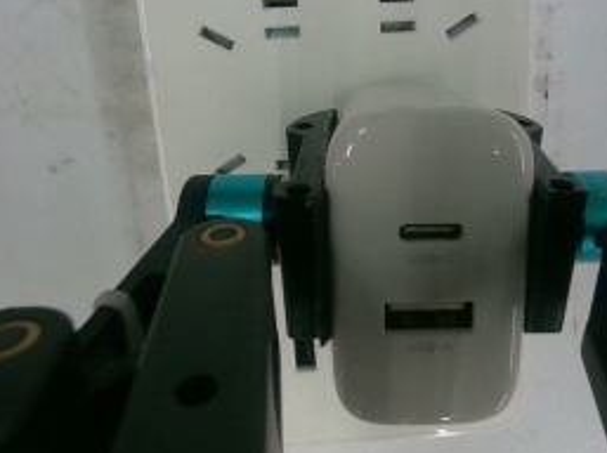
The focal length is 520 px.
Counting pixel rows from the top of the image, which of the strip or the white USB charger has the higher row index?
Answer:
the white USB charger
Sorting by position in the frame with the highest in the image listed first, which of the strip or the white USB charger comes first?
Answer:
the strip
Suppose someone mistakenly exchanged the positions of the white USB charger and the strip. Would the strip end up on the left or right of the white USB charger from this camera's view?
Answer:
right
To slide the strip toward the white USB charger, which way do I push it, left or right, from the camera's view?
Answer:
right
